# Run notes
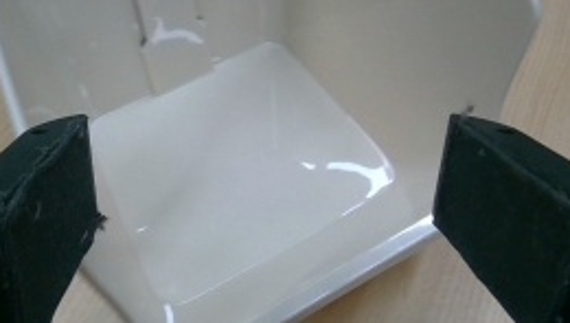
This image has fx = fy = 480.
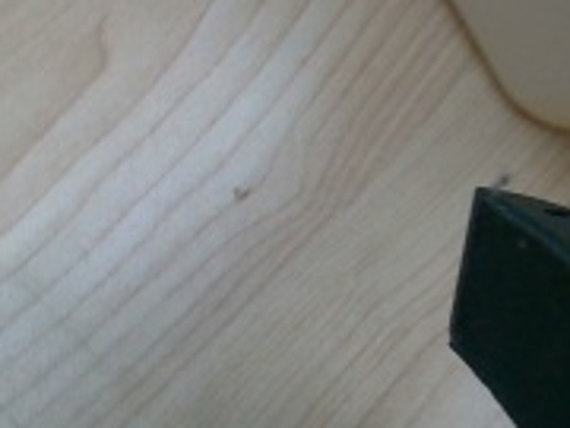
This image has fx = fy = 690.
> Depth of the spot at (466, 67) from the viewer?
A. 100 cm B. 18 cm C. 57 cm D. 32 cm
B
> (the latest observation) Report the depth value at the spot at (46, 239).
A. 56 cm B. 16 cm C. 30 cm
B
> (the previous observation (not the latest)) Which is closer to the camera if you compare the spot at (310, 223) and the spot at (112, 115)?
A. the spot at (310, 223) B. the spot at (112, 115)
A
